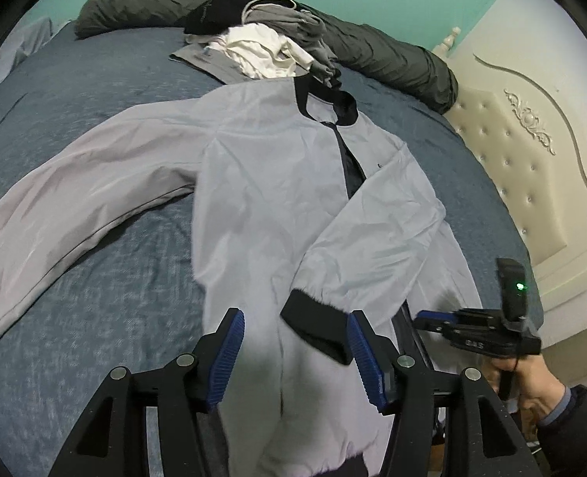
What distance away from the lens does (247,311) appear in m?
0.200

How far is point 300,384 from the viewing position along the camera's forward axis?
0.613 feet

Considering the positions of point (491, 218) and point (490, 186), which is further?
point (490, 186)

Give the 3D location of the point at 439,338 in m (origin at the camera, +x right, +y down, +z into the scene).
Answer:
(0.211, 0.141, 0.277)

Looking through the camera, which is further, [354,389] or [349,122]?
[349,122]

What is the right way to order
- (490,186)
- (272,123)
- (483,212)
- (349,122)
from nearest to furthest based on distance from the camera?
(272,123) → (349,122) → (483,212) → (490,186)

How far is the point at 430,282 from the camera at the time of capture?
0.334m

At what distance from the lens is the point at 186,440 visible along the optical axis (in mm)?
39

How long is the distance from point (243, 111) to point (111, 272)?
11.41 inches

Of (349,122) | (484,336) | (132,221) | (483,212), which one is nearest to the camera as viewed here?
(484,336)

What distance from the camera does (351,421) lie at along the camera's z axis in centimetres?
17.8

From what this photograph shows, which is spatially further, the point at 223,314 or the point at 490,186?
the point at 490,186

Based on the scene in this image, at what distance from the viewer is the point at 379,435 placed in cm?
18.2

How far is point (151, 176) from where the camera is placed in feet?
0.715

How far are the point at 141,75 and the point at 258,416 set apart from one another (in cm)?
59.2

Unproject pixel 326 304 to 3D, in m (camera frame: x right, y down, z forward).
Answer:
(0.034, 0.067, 0.238)

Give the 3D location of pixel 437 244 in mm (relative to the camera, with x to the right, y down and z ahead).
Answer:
(274, 9, 399)

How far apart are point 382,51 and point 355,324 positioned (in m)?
1.170

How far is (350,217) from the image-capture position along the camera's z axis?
32.8 cm

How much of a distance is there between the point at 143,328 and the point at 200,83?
0.445m

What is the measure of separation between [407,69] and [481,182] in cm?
61.0

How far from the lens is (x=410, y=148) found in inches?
23.69

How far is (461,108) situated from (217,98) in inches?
48.03
